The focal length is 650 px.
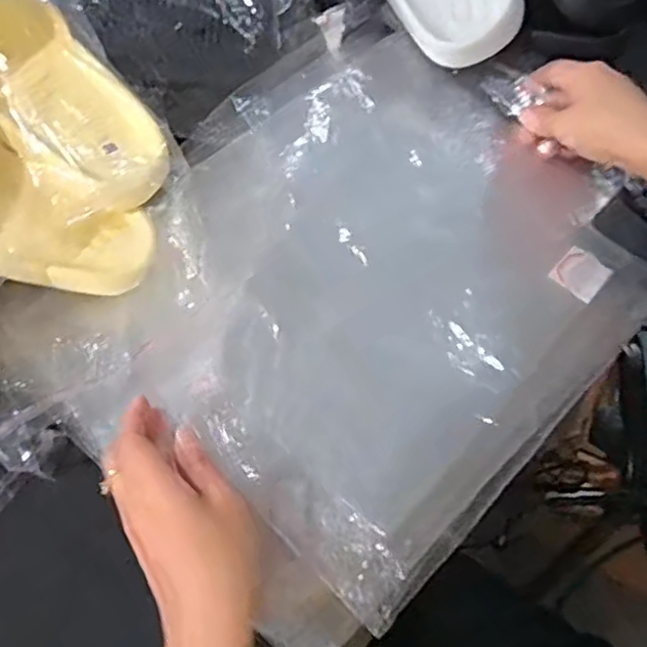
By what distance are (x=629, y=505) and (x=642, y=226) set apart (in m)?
0.396

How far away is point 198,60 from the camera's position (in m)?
0.496

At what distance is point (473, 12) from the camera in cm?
49.9

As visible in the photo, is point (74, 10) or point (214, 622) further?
point (74, 10)

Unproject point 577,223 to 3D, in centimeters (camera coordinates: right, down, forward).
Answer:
(18.1, -7.2, 47.9)

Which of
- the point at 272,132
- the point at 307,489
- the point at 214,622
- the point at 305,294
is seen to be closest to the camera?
the point at 214,622

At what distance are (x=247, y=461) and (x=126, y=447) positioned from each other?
3.23 inches

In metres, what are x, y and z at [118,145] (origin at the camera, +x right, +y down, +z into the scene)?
(-0.142, -0.123, 0.442)

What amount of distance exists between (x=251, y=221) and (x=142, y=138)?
94mm

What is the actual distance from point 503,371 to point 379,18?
0.336 metres

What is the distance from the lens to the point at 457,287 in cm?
44.8

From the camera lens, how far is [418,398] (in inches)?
16.50

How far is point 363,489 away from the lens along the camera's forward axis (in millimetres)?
396

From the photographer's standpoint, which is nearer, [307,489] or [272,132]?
[307,489]

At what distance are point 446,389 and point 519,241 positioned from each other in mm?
130

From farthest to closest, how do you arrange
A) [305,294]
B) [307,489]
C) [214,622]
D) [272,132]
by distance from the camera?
[272,132] > [305,294] > [307,489] > [214,622]

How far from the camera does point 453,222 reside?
465 mm

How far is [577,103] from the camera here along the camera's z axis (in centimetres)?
46.1

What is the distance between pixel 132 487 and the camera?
337 millimetres

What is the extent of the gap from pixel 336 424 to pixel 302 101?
0.847 feet

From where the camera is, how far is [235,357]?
0.430 m

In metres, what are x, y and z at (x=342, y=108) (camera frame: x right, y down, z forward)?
(0.014, -0.166, 0.504)

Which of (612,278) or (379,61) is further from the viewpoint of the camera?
(379,61)
